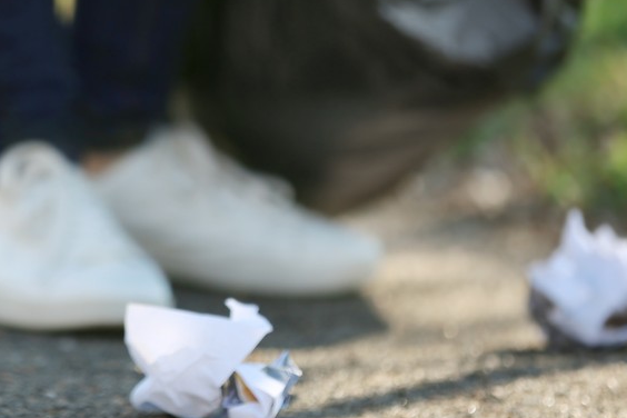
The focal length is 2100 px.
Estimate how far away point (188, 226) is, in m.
1.731
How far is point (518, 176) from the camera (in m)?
2.173
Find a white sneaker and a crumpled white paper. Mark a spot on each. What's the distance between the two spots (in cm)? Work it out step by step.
White sneaker: at (229, 222), depth ≈ 173.2 cm
Crumpled white paper: at (206, 365), depth ≈ 125.9 cm
Difference across the image ≈ 7.2 cm
Depth difference = 173.2 - 125.9 = 47.3 cm
Total distance = √(difference across the image² + depth difference²) = √(7.2² + 47.3²) = 47.8 cm
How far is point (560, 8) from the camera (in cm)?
160.5
